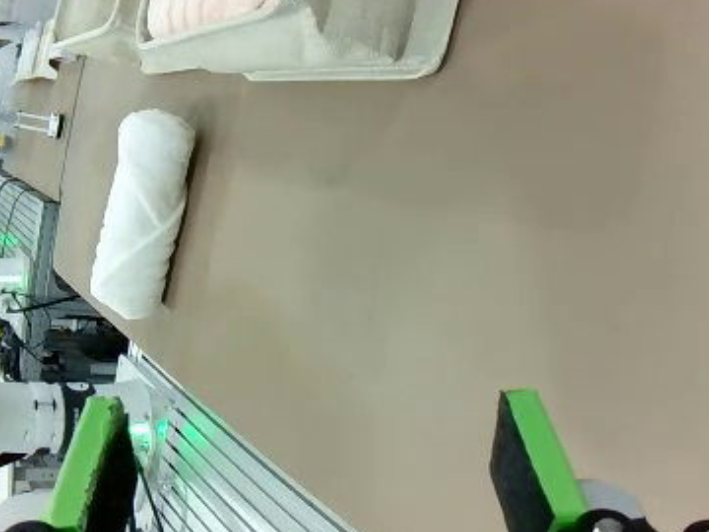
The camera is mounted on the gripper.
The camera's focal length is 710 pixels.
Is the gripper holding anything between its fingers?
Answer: No, the space between them is empty.
Is point (518,314) at a shallower depth than the white towel near (146,213)? Return a boolean.
Answer: True
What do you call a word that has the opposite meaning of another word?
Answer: It is called an antonym.
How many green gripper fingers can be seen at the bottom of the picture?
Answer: There are two green gripper fingers.
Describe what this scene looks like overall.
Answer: A brown work surface fills most of the view, mostly bare apart from a rolled white cloth on the left and pale containers along the top edge. Two bright green gripper fingers with dark inner pads reach in from the bottom. On the left, past the edge of the surface, there are metal rails, cables and other equipment.
